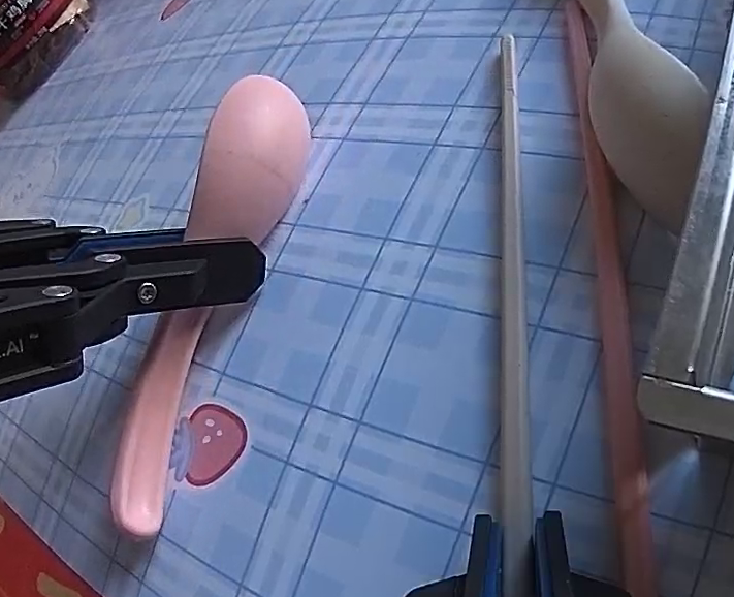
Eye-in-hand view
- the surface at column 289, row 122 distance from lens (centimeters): 19.2
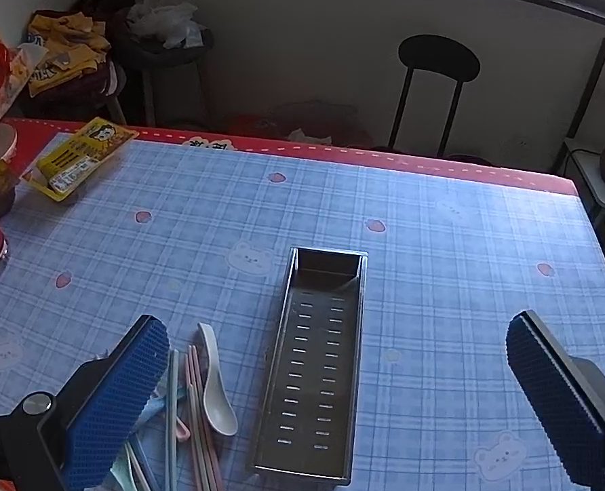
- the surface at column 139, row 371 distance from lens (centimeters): 10.4
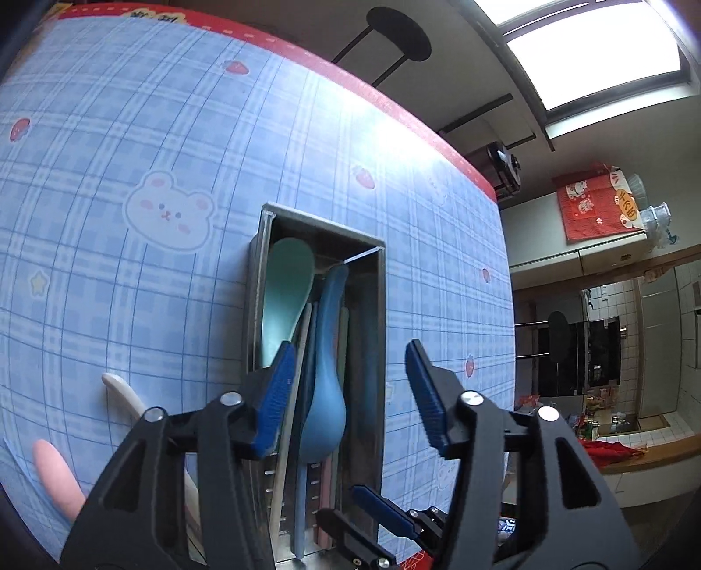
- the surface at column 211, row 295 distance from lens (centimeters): 15.4
